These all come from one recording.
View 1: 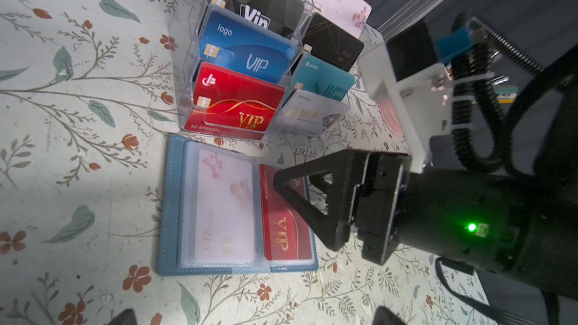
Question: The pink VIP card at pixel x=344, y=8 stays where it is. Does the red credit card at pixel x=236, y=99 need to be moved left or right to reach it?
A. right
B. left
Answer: A.

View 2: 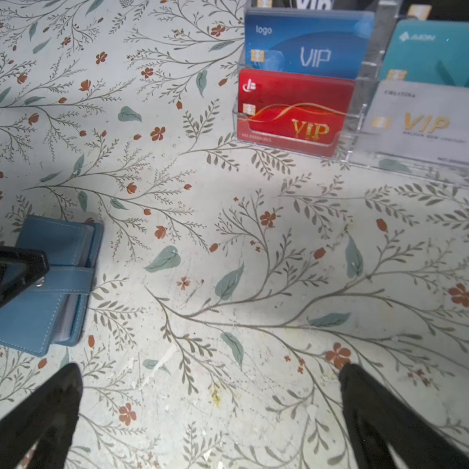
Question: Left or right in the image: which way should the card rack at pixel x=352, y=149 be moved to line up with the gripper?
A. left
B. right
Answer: A.

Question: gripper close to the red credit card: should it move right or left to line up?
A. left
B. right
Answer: B.

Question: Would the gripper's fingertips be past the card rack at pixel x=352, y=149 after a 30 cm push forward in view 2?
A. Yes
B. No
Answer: A.

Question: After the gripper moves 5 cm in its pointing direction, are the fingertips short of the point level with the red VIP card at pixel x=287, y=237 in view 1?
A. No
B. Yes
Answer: B.

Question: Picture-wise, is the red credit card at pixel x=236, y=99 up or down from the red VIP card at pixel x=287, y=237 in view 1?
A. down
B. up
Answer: B.

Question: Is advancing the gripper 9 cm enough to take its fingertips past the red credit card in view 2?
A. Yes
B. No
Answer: B.

